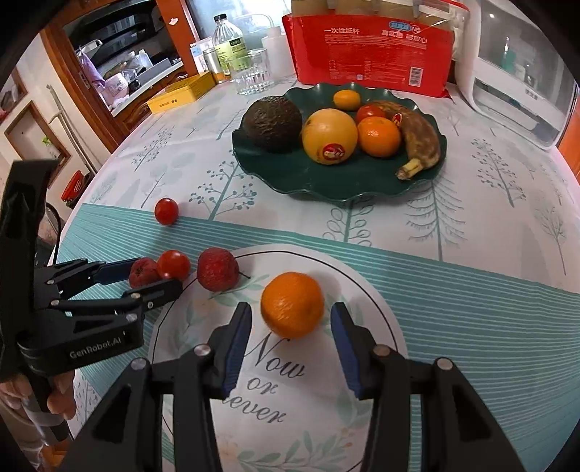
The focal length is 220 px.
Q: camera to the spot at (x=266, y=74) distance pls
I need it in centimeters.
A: 32.3 cm.
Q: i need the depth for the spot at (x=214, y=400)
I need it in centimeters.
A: 12.7 cm.
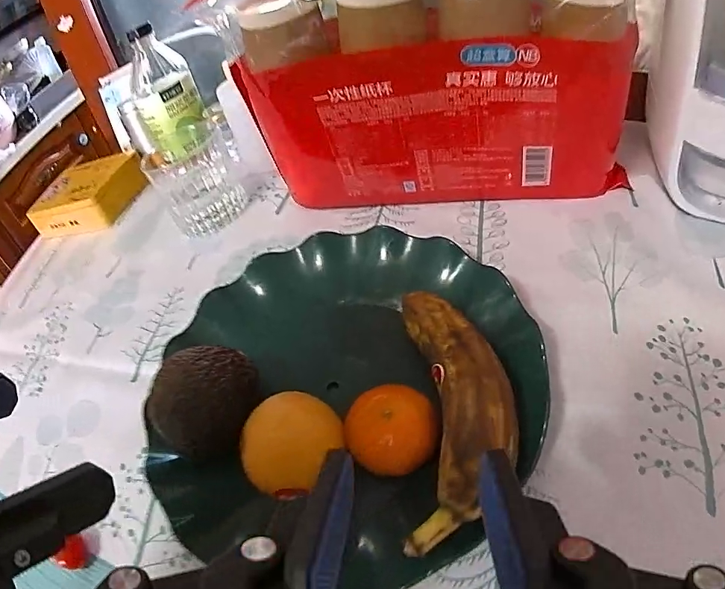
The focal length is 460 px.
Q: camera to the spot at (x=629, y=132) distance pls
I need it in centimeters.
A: 39.4 cm.
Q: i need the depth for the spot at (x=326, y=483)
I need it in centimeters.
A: 10.0 cm.
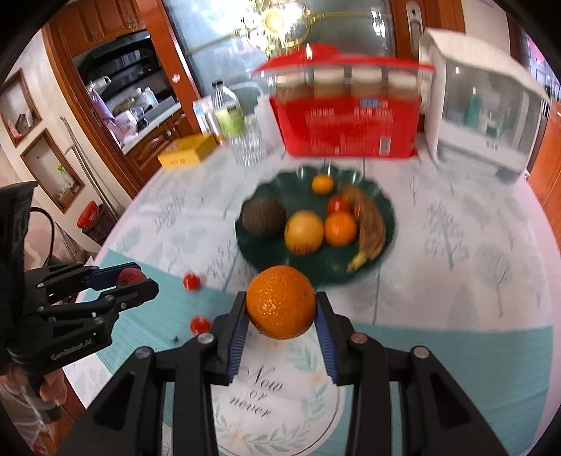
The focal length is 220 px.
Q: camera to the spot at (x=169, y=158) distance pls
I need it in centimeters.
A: 56.1 cm.
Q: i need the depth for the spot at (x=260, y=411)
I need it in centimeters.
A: 19.0 cm.
